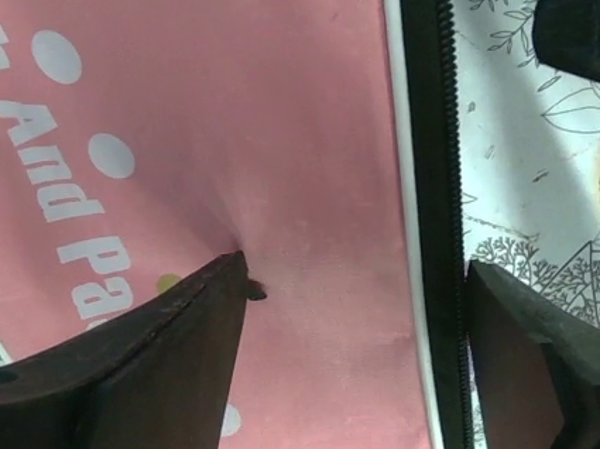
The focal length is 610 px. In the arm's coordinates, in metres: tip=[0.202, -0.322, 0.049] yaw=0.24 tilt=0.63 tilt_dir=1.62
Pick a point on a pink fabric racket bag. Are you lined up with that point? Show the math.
Pink fabric racket bag: at (124, 38)
Where the gripper would land if lowered vertically: (352, 269)
Offset right in the image ≈ -0.051 m
Offset up in the image ≈ 0.057 m
Image right, in the arm's axes = (cos(yaw), sin(yaw)) = (cos(0.24), sin(0.24)) = (0.971, 0.238)
Image up, in the arm's axes = (-sin(yaw), cos(yaw)) = (-0.238, 0.971)
Move = offset right × image right + offset up × image up = -0.051 × (0.971, 0.238) + 0.057 × (-0.238, 0.971) = (-0.063, 0.043) m
Goal = tip + move = (0.202, -0.322) + (-0.063, 0.043) = (0.139, -0.279) m
Distance to move = √((-0.063)² + 0.043²) = 0.076 m
Lined up (within 0.02 m)? 0.076 ≥ 0.02, so no
